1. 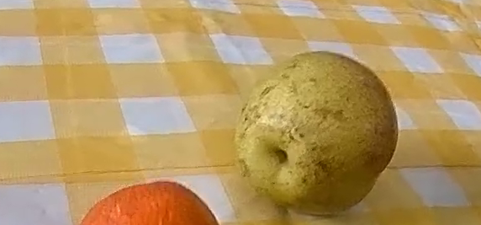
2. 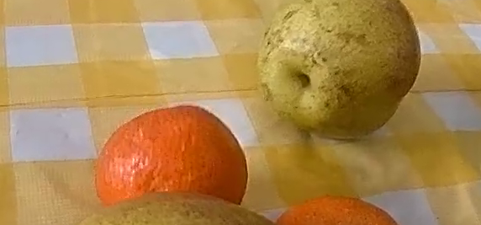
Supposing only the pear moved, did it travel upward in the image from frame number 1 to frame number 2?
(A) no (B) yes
(B) yes
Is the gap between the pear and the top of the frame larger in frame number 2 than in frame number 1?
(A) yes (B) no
(B) no
